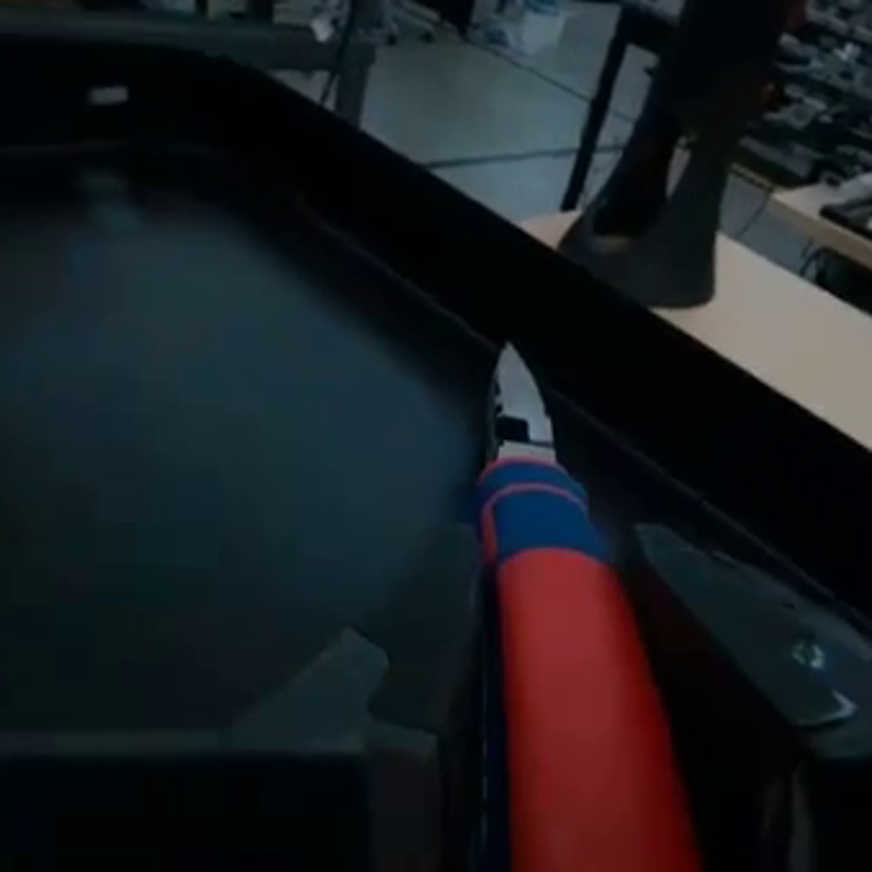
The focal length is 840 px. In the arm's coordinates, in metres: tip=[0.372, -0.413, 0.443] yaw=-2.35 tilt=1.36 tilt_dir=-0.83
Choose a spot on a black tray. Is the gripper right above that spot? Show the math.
Black tray: at (29, 461)
Where the gripper would land: (551, 555)
Gap right in the picture ~ -0.097 m
Gap up in the picture ~ 0.066 m
Picture right, in the arm's axes = (cos(yaw), sin(yaw)) = (cos(-2.35), sin(-2.35)) = (-0.703, -0.711)
Picture up, in the arm's axes = (-sin(yaw), cos(yaw)) = (0.711, -0.703)
Move = gap right * picture right + gap up * picture up = -0.097 * (-0.703, -0.711) + 0.066 * (0.711, -0.703) = (0.115, 0.023) m
Target = tip + move = (0.372, -0.413) + (0.115, 0.023) = (0.487, -0.390) m
Distance to move = sqrt(0.115**2 + 0.023**2) = 0.117 m
Lined up (within 0.02 m)? 0.117 >= 0.02, so no
